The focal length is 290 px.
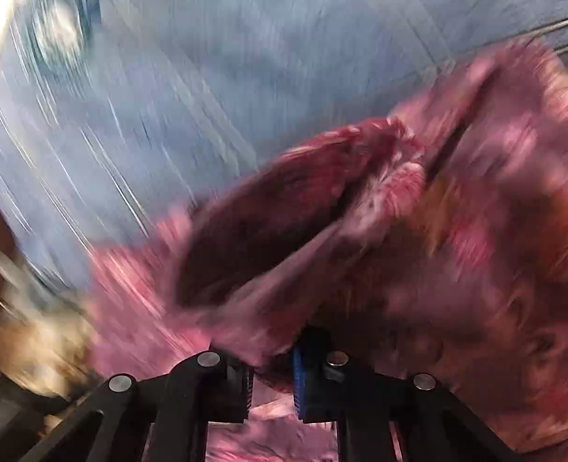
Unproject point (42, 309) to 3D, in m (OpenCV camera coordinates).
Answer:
(-0.448, 0.150, 0.386)

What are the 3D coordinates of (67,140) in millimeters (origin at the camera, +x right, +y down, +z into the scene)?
(-237, -100, 242)

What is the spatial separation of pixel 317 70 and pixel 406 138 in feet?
0.259

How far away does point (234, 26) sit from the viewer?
15.3cm

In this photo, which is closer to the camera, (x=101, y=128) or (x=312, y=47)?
(x=312, y=47)

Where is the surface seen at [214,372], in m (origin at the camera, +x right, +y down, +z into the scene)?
(-0.019, 0.041, 0.074)

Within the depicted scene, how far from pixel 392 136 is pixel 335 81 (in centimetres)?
6.8

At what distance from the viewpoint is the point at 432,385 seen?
0.065 metres

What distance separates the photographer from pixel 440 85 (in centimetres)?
11.6

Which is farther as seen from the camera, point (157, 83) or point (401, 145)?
point (157, 83)

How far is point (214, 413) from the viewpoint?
0.225 ft

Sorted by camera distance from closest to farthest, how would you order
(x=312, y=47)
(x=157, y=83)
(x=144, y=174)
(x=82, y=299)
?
(x=312, y=47)
(x=157, y=83)
(x=144, y=174)
(x=82, y=299)

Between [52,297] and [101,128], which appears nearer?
[101,128]

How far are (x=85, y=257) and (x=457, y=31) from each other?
0.485 metres

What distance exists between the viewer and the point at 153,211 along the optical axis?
0.863 feet

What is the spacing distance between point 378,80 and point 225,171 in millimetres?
131

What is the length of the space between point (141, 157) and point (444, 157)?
9.18 inches

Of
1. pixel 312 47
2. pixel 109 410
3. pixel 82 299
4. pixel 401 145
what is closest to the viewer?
pixel 109 410

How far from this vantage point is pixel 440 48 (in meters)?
0.129

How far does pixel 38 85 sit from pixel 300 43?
0.972 ft

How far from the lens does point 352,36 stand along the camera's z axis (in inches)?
5.58

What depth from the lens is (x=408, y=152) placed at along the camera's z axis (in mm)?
117

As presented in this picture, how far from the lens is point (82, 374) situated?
0.304 m
